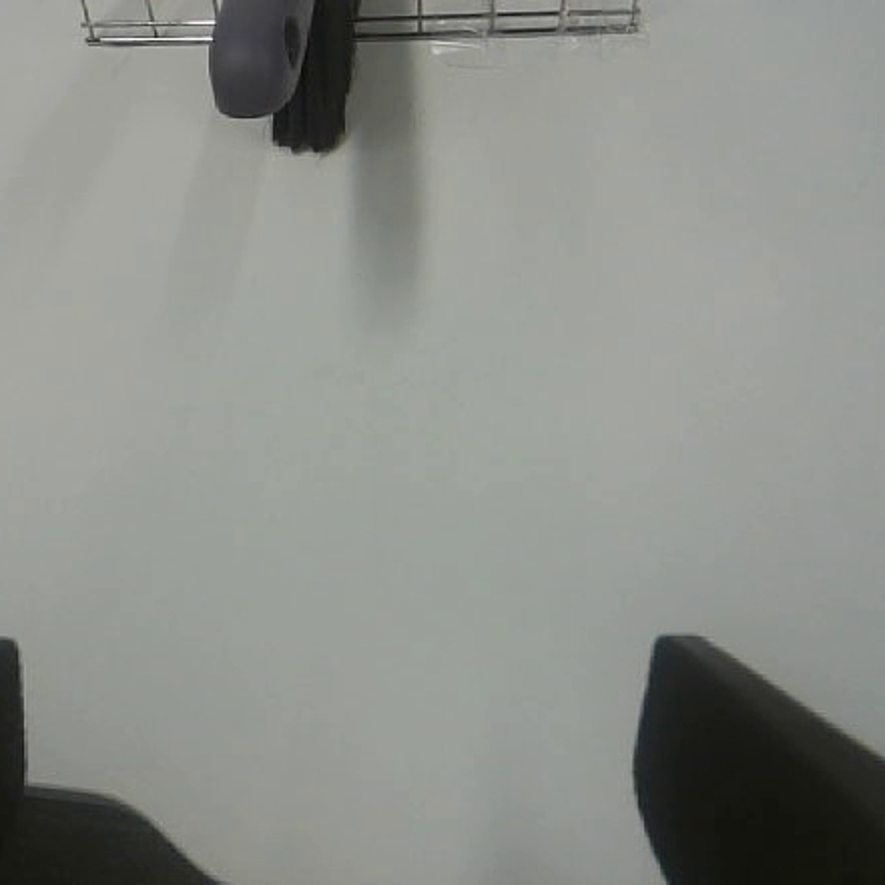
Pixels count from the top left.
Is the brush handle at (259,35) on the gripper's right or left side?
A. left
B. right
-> A.
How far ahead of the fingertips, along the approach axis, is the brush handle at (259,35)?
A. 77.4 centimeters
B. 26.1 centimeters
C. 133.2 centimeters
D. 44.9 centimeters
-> B.
